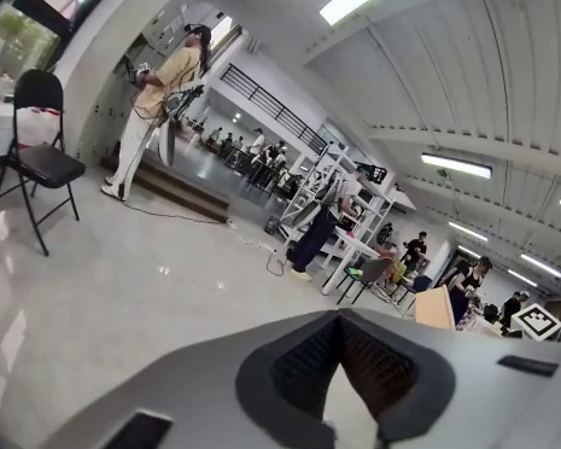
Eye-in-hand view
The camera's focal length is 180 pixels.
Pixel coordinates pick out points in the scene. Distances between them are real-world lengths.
pixel (497, 196)–pixel (328, 59) distance - 3.73 metres
estimated 3D distance, pixel (346, 63) to pixel (198, 239) - 2.88 metres
pixel (408, 70) camera depth - 1.33 metres
pixel (497, 196) camera range - 1.72 metres
est. distance pixel (408, 70) to pixel (428, 85) - 0.30 metres
